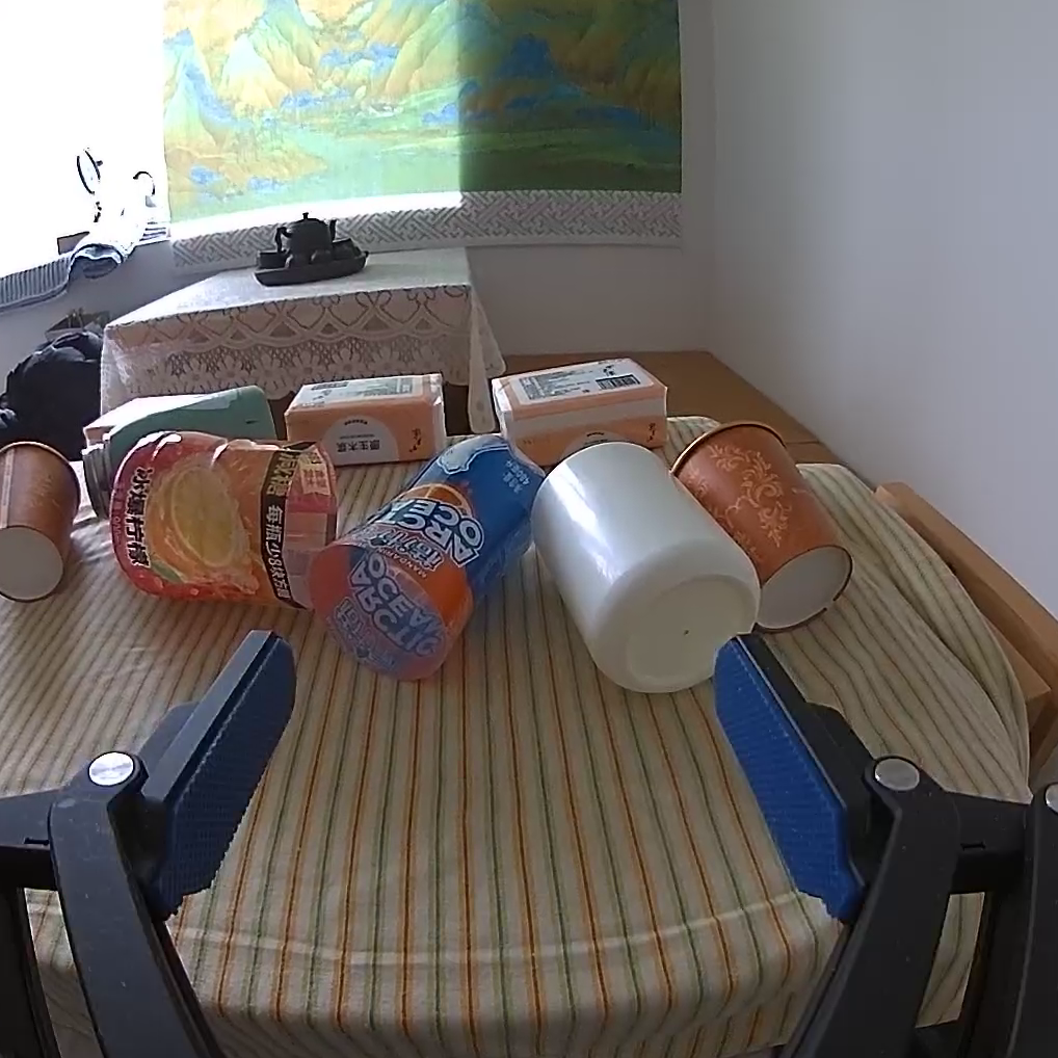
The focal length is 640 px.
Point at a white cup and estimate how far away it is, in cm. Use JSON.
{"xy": [657, 588], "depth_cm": 22.1}
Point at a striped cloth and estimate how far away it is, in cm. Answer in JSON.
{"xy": [501, 870], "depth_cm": 17.7}
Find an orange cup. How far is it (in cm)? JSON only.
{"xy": [738, 471], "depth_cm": 29.0}
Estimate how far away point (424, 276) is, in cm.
120.7
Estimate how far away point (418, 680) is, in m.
0.261
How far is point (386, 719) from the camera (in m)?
0.240
